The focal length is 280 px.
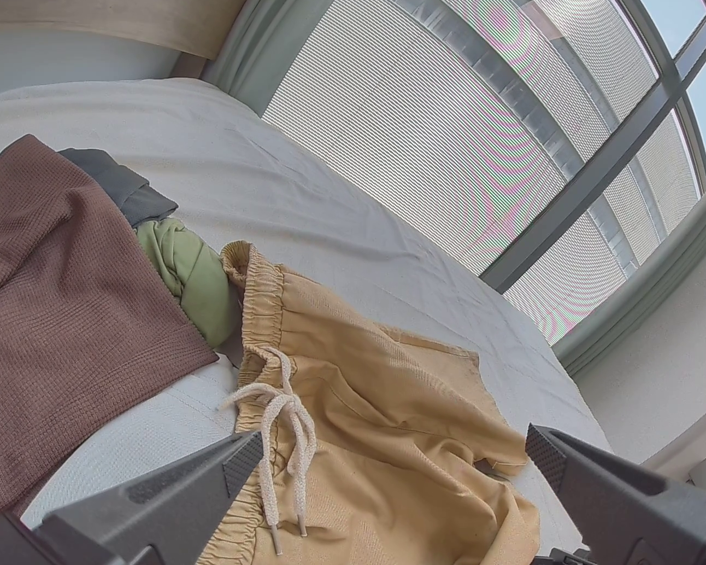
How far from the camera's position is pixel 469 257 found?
4.656ft

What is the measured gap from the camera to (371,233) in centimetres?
72.5

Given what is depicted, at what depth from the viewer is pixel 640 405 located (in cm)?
113.0

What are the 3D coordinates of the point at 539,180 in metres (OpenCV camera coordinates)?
(0.919, -0.523, 1.188)

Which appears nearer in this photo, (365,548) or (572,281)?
(365,548)

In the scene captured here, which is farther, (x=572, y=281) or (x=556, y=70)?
(x=572, y=281)

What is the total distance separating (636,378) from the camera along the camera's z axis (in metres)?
1.23

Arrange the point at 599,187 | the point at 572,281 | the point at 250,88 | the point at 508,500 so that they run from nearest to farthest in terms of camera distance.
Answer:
the point at 508,500 → the point at 250,88 → the point at 599,187 → the point at 572,281

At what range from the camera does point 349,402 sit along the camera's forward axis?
22.5 cm

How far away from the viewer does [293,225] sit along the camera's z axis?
1.562 feet

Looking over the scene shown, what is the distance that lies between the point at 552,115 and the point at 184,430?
1599mm

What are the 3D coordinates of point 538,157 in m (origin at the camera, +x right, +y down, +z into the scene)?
(0.878, -0.617, 1.126)

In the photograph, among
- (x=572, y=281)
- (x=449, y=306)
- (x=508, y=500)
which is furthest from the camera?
(x=572, y=281)

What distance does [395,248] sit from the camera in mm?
744

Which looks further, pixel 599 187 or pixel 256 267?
pixel 599 187

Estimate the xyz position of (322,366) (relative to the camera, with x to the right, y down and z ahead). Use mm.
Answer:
(-25, 67, 223)

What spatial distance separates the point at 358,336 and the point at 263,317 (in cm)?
7.4

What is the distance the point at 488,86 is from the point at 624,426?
2094 mm

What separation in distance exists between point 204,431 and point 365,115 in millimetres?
1188

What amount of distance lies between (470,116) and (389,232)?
2.347 ft

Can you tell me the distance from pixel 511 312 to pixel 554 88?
3.549 ft

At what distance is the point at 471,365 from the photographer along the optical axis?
47.8 centimetres

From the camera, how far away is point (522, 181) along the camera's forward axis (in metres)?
1.20
